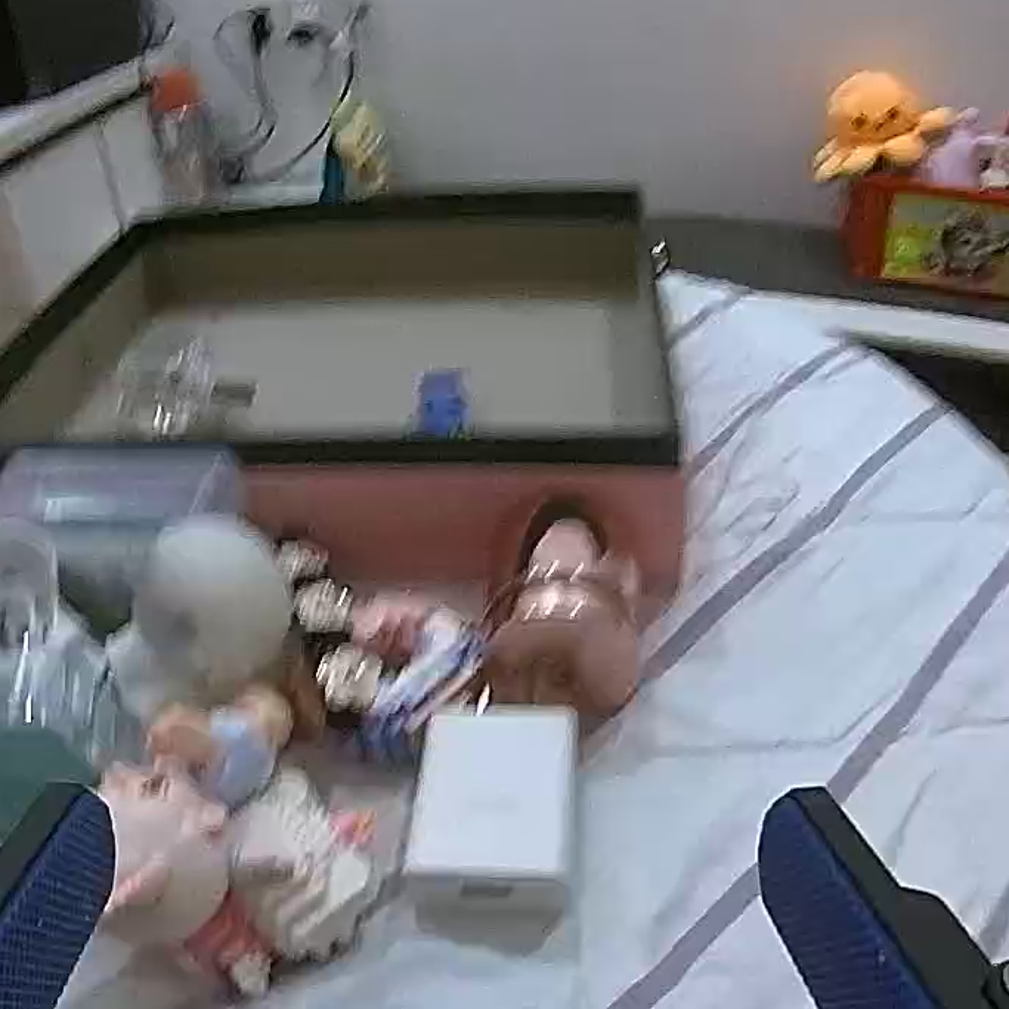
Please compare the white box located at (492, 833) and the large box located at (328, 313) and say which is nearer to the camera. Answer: the white box
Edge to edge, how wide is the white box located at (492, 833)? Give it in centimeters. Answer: 3.9 centimeters
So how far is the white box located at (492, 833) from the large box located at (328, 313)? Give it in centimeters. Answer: 32.5 centimeters
